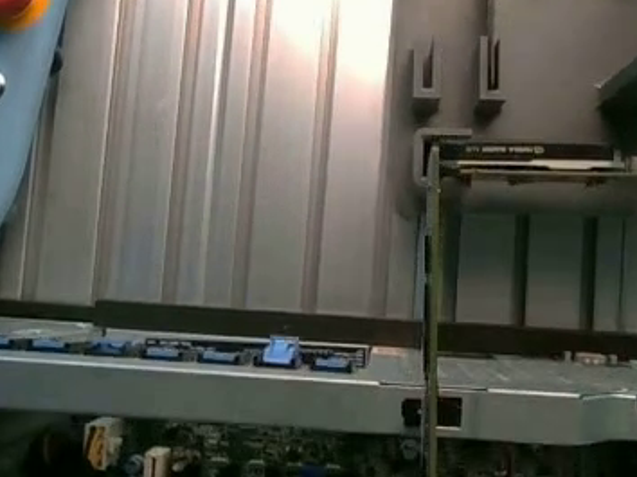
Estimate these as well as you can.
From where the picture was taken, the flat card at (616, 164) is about 31.8 centimetres away.
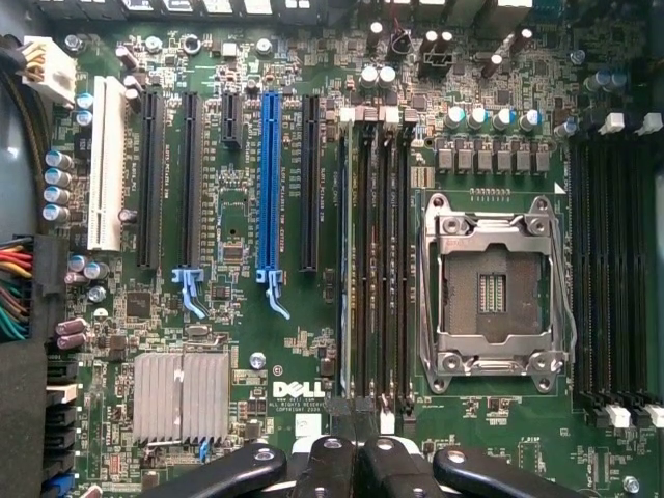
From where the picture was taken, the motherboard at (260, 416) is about 20.9 centimetres away.
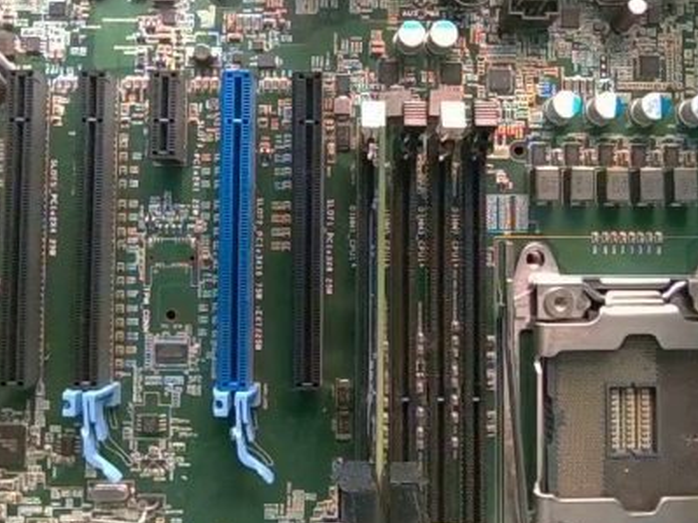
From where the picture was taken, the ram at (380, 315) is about 19.9 centimetres away.
